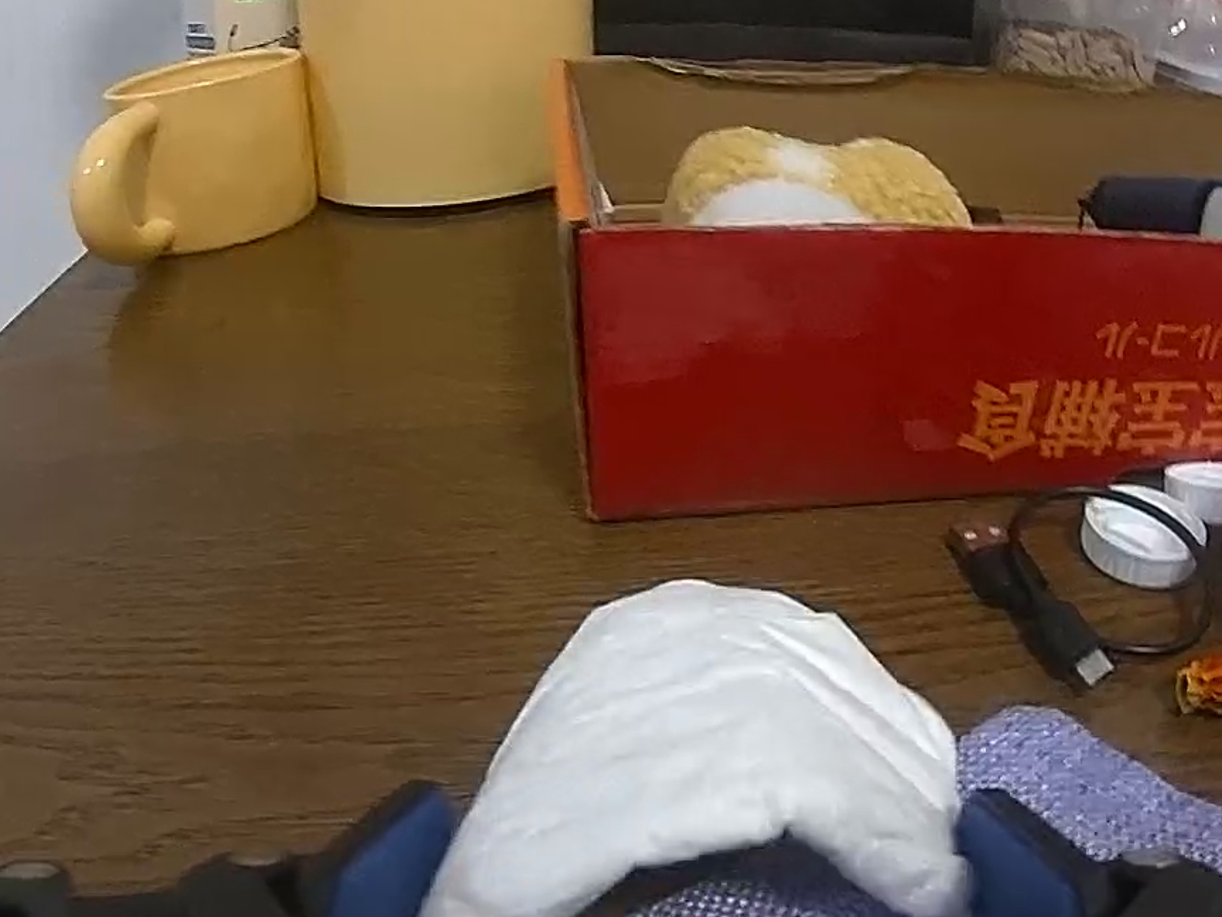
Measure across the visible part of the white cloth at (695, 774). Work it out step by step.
Real size ≈ 7.1 cm
Edge pixels: (468, 809), (952, 735)
Size in the image = sqrt((952 - 468)^2 + (809 - 735)^2) = 490 px
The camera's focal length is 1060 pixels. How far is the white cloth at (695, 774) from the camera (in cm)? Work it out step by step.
Distance from the camera = focal length * real size / size in the image = 1060 * 7.1 / 490 = 15.4 cm
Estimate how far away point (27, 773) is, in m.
0.17
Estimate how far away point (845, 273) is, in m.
0.21
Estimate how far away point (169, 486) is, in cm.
25.9
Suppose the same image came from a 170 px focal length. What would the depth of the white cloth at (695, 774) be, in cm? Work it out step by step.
Distance from the camera = focal length * real size / size in the image = 170 * 7.1 / 490 = 2.5 cm
